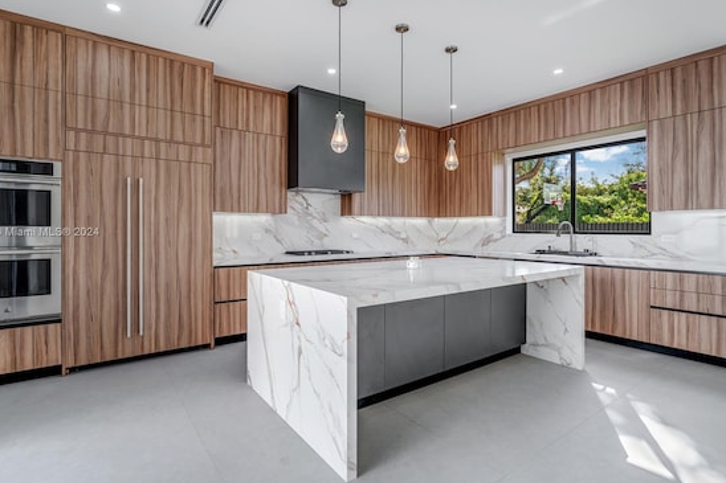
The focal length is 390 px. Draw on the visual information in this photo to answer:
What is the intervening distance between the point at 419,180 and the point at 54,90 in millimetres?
4475

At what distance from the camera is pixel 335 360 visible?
188 centimetres

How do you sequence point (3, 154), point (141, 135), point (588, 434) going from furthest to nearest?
1. point (141, 135)
2. point (3, 154)
3. point (588, 434)

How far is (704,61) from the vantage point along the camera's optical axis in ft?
11.6

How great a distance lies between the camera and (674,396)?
2.77 metres

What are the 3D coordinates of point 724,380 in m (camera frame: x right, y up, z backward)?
(2.75, -1.06, -3.06)

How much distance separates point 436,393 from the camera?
2755mm

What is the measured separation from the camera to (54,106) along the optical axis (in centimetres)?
297

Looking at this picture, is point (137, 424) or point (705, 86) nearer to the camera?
point (137, 424)

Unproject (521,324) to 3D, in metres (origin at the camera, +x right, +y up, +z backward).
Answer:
(1.43, -0.75, -3.58)

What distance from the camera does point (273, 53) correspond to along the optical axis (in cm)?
352

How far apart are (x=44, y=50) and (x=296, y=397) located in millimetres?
3236

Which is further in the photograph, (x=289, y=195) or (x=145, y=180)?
(x=289, y=195)

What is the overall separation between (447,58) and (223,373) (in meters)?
3.42

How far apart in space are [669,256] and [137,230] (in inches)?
204

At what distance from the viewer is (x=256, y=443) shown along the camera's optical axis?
83.4 inches

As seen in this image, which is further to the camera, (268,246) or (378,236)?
(378,236)

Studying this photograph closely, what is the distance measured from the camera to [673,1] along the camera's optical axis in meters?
2.74

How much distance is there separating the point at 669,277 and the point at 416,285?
2869mm

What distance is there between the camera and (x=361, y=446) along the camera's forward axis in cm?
211

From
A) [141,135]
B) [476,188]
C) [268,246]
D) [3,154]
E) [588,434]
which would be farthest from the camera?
[476,188]

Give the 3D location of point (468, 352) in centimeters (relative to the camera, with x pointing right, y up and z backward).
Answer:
(84, -89, -315)

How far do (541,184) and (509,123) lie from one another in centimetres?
95
